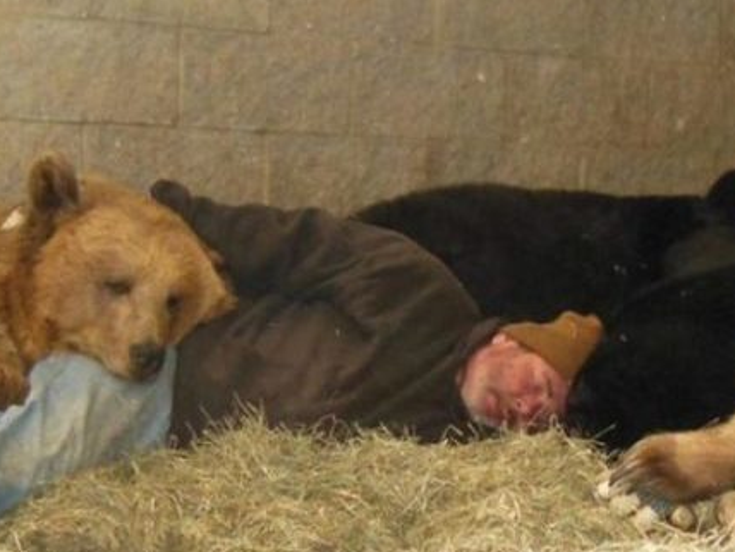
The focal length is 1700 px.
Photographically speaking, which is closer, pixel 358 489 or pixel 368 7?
pixel 358 489

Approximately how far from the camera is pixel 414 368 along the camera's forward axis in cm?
483

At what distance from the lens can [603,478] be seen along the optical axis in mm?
3963

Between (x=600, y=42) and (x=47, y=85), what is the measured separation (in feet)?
8.13

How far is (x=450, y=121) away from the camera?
21.8ft

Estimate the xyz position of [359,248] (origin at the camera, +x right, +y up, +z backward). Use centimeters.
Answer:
(-2, 8, -512)

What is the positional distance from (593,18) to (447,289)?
2.41 metres

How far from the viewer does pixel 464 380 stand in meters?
4.88

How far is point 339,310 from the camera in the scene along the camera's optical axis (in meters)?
5.04

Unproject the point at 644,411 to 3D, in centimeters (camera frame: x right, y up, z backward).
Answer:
(75, -37, -456)

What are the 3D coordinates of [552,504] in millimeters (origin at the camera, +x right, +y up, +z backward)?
(423, -524, -3880)

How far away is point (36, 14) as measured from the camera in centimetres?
564

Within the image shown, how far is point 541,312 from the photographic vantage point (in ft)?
18.7

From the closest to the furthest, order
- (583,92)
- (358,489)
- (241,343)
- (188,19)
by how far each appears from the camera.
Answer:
(358,489)
(241,343)
(188,19)
(583,92)

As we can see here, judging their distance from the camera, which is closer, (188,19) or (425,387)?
(425,387)

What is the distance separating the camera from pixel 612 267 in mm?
5851

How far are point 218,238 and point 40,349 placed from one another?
750 mm

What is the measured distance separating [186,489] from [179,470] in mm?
156

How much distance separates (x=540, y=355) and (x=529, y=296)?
0.91m

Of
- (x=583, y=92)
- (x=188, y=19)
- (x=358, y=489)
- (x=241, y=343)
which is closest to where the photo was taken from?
(x=358, y=489)

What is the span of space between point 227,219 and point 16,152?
35.2 inches

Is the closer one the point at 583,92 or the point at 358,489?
the point at 358,489

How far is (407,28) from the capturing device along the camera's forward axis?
21.3ft
